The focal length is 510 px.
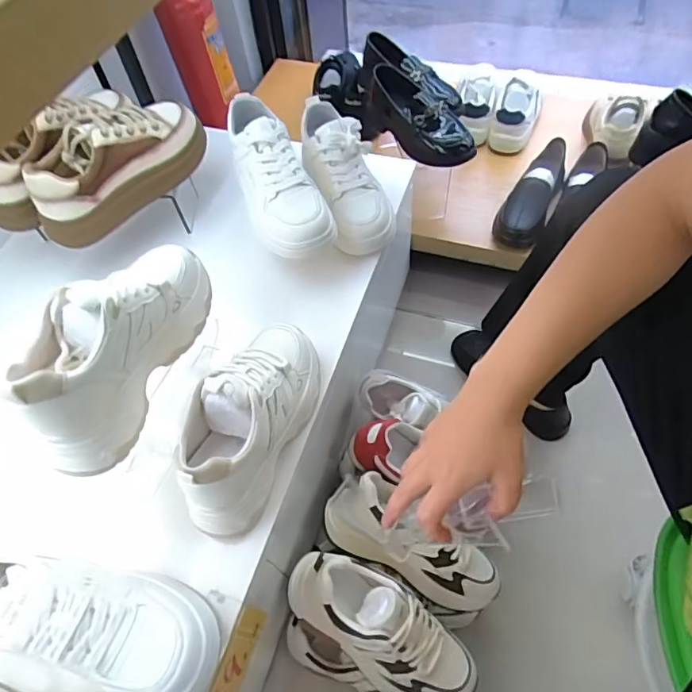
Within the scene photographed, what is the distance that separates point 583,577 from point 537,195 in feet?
2.026

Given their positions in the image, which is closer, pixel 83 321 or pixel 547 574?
pixel 83 321

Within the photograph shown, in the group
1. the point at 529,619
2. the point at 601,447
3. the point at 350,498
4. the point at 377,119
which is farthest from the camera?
the point at 377,119

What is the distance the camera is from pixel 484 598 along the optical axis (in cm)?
62.7

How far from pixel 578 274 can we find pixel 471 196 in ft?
2.199

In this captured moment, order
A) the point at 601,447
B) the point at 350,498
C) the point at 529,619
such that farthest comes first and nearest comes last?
the point at 601,447 → the point at 529,619 → the point at 350,498

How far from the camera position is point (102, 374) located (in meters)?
0.410

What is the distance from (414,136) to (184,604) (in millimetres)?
739

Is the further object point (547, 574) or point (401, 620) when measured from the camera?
point (547, 574)

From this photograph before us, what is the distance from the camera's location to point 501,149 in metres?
1.031

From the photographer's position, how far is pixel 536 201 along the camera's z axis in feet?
2.881

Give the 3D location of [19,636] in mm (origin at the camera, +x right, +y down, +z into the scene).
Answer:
(-246, 218, 382)

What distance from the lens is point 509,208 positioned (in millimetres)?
887

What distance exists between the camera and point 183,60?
1023mm

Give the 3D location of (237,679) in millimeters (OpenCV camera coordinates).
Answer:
(-103, 319, 485)

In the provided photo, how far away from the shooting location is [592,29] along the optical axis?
5.916 feet

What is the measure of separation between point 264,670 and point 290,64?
1273 mm

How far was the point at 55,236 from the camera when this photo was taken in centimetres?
63.2

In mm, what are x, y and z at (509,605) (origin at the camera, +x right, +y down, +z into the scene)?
(241, 384, 750)

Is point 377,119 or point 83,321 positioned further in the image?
point 377,119

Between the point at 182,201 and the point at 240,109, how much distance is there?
0.152 meters

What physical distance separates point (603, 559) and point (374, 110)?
83.7cm

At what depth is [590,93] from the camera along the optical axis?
1242mm
